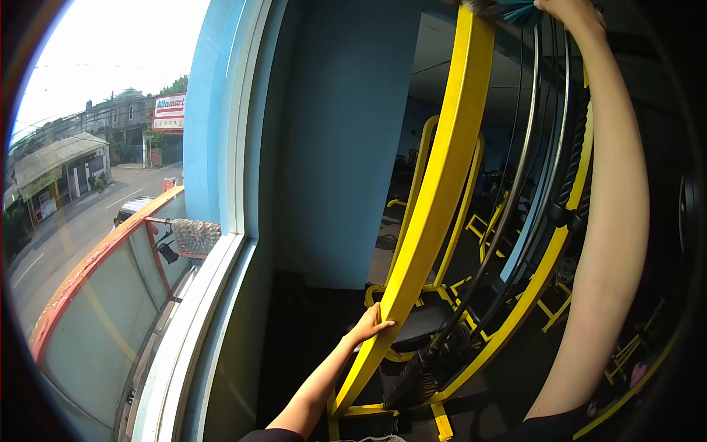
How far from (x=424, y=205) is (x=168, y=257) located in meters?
1.762

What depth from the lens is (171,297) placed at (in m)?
1.416

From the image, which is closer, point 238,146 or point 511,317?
point 511,317

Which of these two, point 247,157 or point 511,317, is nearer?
point 511,317

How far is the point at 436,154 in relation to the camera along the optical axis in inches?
15.52

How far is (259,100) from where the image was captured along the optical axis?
3.070 feet

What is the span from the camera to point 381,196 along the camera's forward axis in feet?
6.146

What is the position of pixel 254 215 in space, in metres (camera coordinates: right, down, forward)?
(-0.541, 0.002, 1.178)

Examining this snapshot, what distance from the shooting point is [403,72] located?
4.560 feet

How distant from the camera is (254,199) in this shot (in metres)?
1.140

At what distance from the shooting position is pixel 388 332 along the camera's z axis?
544 mm

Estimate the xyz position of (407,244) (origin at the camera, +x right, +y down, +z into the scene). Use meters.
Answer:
(0.119, 0.063, 0.473)

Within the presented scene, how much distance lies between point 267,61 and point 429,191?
3.332ft

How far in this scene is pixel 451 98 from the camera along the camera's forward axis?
0.345 meters

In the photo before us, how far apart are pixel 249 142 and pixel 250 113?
0.483ft

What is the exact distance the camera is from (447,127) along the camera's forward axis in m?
0.359

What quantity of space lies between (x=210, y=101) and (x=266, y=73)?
75.7 centimetres

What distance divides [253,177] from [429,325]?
137.3 cm

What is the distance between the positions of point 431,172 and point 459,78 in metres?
0.190

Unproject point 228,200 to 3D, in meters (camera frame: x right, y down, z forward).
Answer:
(-0.668, -0.081, 1.104)
